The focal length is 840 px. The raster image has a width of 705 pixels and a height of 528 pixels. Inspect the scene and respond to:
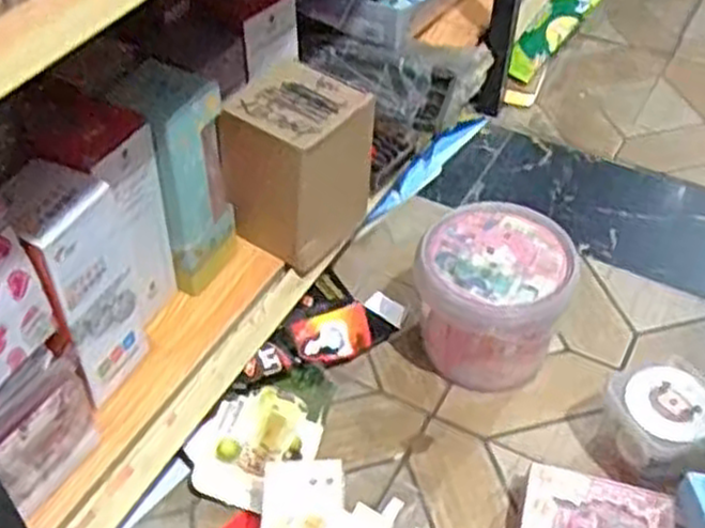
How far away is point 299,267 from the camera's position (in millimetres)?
808

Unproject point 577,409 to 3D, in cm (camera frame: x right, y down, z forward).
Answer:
(22.4, 14.6, 84.5)

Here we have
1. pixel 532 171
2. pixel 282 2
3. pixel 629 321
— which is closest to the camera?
pixel 282 2

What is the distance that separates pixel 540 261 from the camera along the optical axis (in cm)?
80.9

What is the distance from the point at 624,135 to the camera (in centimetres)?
114.4

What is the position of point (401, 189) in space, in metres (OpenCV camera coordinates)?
(0.061, -0.092, 1.046)

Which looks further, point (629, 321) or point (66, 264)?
point (629, 321)

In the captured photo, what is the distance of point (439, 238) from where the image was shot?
0.823 meters

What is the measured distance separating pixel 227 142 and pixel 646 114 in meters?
0.657

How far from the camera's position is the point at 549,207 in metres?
1.042

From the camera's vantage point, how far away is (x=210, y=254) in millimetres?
776

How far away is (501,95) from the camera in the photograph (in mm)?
1150

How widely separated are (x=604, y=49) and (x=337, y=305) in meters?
0.676

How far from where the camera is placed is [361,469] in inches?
31.07

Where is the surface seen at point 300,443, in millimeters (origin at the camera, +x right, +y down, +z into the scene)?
(-51, 174, 813)

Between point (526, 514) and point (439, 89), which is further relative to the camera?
point (439, 89)

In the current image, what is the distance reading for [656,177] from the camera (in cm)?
108.7

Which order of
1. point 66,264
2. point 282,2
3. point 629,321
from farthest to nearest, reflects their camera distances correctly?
point 629,321 → point 282,2 → point 66,264

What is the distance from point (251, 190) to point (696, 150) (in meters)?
0.638

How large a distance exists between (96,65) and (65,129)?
0.055 meters

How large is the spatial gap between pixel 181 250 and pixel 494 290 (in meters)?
0.289

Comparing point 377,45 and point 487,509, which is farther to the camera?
point 377,45

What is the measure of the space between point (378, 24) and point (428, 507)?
0.558m
